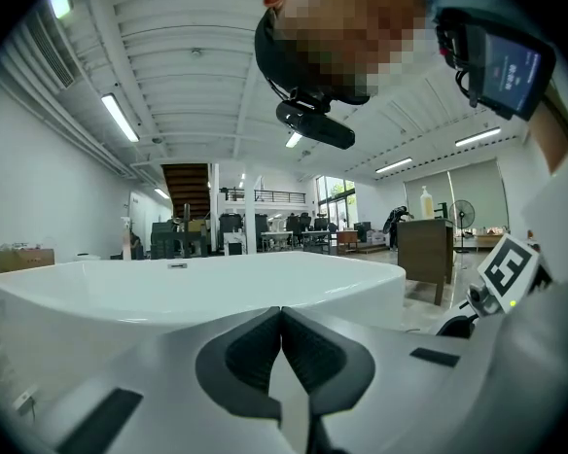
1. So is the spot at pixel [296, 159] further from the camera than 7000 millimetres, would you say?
No
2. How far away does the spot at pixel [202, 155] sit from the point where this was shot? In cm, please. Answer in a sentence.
In camera coordinates, the spot at pixel [202, 155] has a depth of 310.9 centimetres.
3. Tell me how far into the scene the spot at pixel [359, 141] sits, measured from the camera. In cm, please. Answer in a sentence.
The camera is separated from the spot at pixel [359, 141] by 313.2 centimetres.
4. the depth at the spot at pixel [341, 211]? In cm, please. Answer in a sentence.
In this image, the depth of the spot at pixel [341, 211] is roughly 538.1 centimetres.
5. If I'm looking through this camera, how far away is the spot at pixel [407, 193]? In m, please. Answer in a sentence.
From where the picture was taken, the spot at pixel [407, 193] is about 4.719 metres away.
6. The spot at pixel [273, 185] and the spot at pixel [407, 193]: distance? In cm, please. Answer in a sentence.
The 3D distance between the spot at pixel [273, 185] and the spot at pixel [407, 193] comes to 532.0 centimetres.
